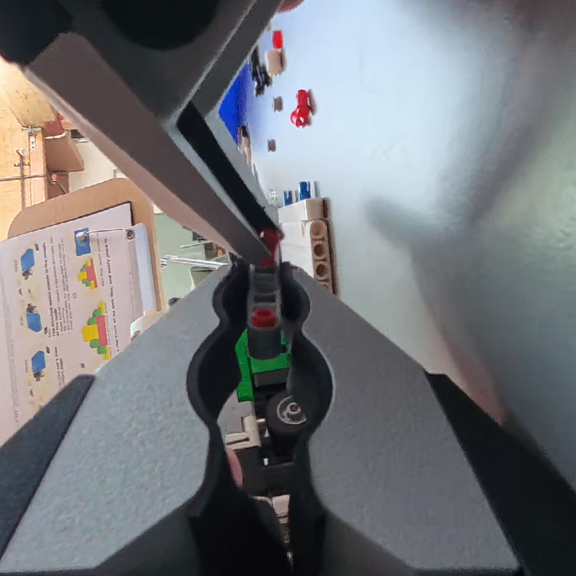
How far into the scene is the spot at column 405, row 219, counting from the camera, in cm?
Depth: 12.5 centimeters.
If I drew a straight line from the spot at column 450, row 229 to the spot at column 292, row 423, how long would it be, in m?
My estimate is 0.172 meters.
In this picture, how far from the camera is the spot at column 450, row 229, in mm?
Somewhere near 102 millimeters.
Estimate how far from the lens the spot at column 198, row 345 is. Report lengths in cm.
10.1 centimeters, roughly.
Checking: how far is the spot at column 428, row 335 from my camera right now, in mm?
Around 119 millimeters.
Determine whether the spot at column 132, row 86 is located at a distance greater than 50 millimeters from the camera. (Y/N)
Y
